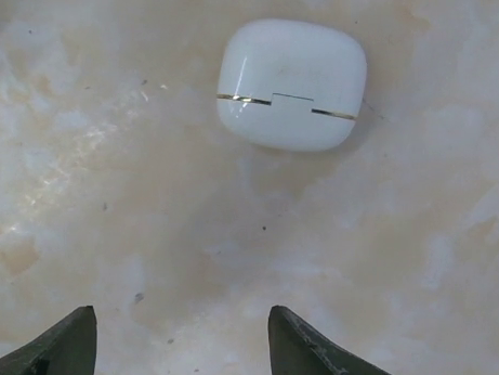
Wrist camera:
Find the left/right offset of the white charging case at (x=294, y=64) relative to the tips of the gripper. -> Right 4.0 cm.
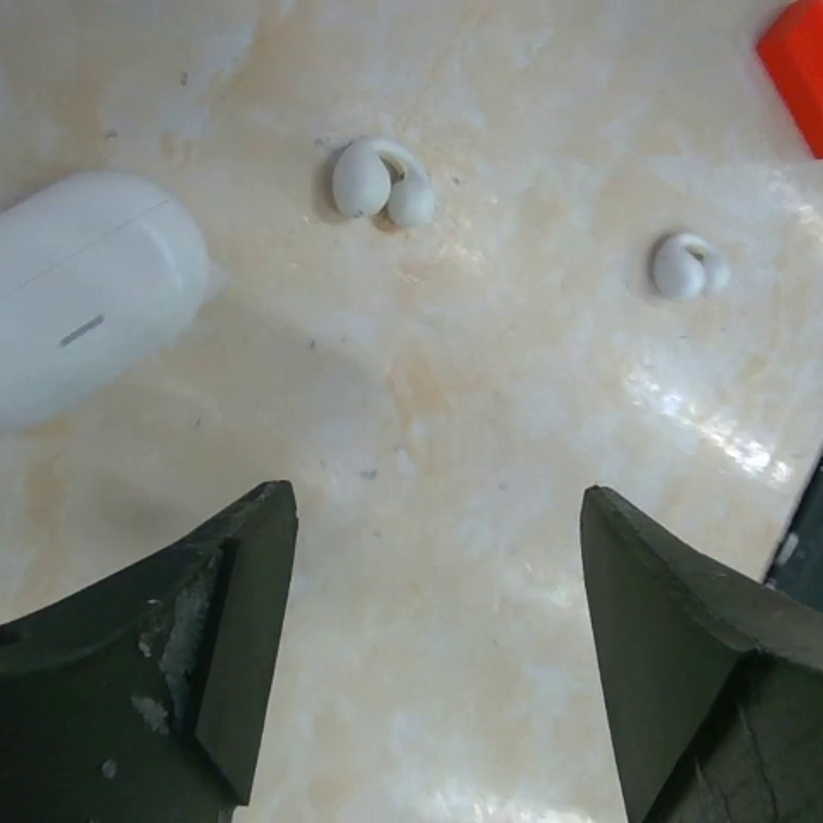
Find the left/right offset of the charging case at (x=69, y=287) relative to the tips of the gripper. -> Left 7.6 cm.
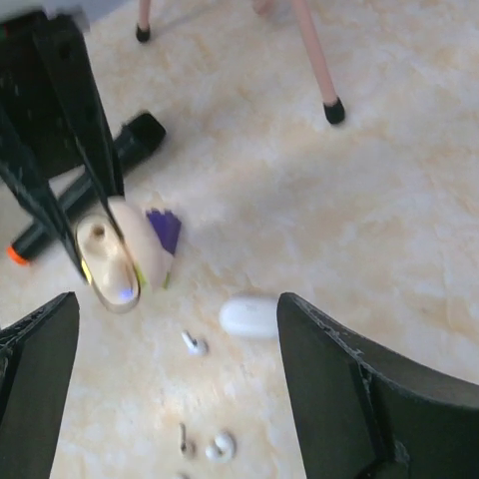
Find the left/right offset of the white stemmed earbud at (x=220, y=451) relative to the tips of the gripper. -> Right 3.2 cm.
